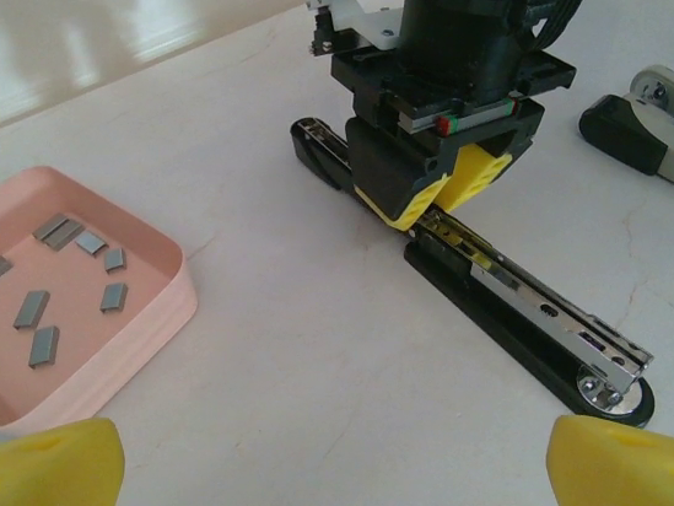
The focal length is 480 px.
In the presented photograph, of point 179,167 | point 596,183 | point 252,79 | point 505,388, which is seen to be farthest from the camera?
point 252,79

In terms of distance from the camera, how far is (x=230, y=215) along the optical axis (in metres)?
0.351

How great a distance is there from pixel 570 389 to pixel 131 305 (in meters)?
0.257

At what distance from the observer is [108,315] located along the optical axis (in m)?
0.302

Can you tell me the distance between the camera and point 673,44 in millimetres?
423

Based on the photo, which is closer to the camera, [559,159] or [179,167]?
[559,159]

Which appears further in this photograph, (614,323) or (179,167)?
(179,167)

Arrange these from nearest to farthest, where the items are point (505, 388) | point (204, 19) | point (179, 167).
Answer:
1. point (505, 388)
2. point (179, 167)
3. point (204, 19)

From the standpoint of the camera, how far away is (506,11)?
0.190 metres

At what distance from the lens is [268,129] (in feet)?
1.357

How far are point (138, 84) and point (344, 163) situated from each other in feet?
0.929

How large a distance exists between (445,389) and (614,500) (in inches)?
7.00

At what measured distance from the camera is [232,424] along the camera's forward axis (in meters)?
0.249

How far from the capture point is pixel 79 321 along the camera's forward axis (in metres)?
0.302

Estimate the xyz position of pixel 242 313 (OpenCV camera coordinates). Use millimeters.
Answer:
(-58, 37, 294)

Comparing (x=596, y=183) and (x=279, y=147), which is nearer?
(x=596, y=183)

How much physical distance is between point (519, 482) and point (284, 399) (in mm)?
120

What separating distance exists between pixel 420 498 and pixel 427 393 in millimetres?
51

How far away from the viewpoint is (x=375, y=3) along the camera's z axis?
0.542m

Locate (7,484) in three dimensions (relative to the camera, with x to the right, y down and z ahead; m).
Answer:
(-0.046, 0.032, 0.065)

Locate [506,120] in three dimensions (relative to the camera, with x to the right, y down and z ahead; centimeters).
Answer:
(7.8, -6.1, 22.6)

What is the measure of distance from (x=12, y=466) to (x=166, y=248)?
0.767 ft

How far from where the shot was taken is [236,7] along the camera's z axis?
54.3cm
